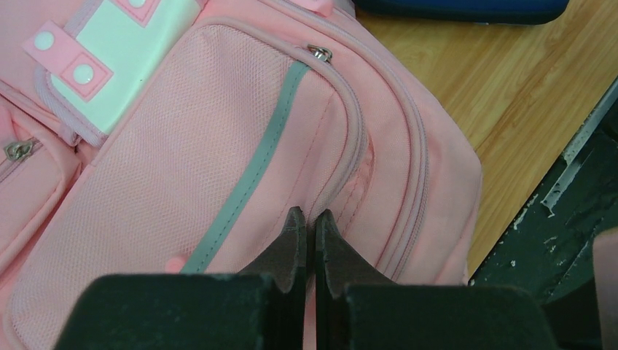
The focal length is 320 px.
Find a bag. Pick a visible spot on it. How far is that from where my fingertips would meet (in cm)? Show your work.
Where the fingertips would meet: pixel (311, 215), depth ≈ 14.9 cm
Bag: pixel (280, 118), depth ≈ 16.9 cm
Ahead = object depth - fingertip depth = 16.9 - 14.9 = 2.0 cm
Right of the fingertips ≈ -1.7 cm
Down from the fingertips ≈ -4.9 cm
Distance = √(ahead² + right² + down²) = √(2.0² + (-1.7)² + (-4.9)²) = 5.6 cm
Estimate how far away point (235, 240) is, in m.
0.17
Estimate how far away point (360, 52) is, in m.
0.17
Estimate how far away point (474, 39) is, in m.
0.33
